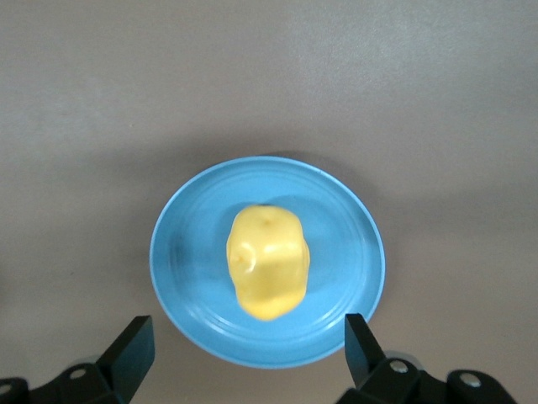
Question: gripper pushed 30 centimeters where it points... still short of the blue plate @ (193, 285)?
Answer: No.

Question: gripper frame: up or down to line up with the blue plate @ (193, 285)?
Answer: Down.

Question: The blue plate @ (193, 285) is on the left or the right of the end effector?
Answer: left

